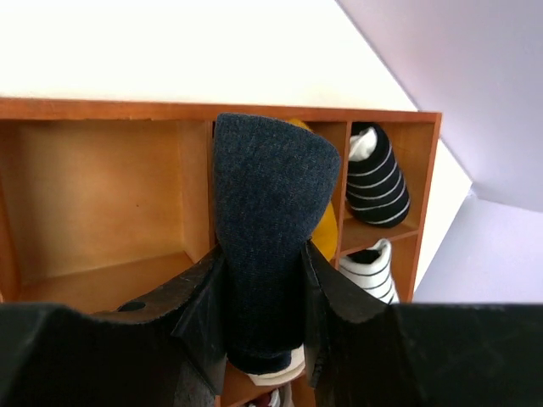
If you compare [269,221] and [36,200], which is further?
[36,200]

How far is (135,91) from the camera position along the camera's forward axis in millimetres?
167

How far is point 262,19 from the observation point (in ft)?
0.63

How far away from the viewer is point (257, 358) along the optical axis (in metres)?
0.12

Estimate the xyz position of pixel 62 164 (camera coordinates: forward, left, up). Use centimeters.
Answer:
(15.8, 10.3, 1.8)

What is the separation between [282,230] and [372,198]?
0.11 metres

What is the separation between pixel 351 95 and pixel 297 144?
0.489 feet

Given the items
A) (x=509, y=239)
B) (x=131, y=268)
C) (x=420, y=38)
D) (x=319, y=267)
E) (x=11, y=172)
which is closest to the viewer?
(x=319, y=267)

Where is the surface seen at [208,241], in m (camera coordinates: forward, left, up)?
(0.162, 0.034, -0.019)

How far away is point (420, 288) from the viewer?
0.40 m

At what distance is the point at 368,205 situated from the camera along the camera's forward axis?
219mm

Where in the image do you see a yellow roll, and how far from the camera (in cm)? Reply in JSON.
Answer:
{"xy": [327, 226], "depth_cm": 18.4}

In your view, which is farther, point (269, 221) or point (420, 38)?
point (420, 38)

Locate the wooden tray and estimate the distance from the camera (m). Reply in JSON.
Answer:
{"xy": [103, 111], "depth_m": 0.122}

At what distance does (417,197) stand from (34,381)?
0.25 meters

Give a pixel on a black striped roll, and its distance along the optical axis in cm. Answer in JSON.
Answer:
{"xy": [377, 178], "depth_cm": 20.2}

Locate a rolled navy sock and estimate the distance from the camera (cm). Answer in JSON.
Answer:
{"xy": [267, 195], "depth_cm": 11.4}

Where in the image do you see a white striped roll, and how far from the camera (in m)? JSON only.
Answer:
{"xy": [370, 270], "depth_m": 0.218}

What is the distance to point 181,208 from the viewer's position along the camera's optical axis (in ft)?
0.64

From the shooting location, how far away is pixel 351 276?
22.4 centimetres

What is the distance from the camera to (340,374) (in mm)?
30

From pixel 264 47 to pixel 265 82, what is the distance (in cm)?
2.0
